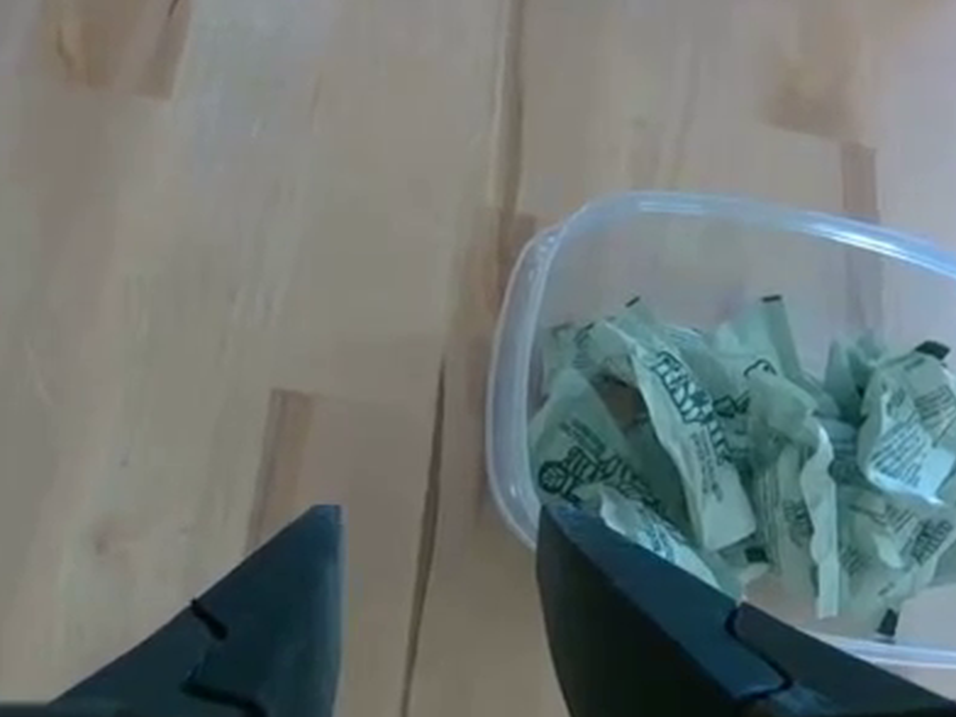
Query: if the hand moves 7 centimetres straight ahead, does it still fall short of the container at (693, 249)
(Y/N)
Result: Y
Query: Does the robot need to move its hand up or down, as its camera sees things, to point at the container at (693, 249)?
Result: Needs to go up.
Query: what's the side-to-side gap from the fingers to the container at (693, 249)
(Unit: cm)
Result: My estimate is 8.1 centimetres right.
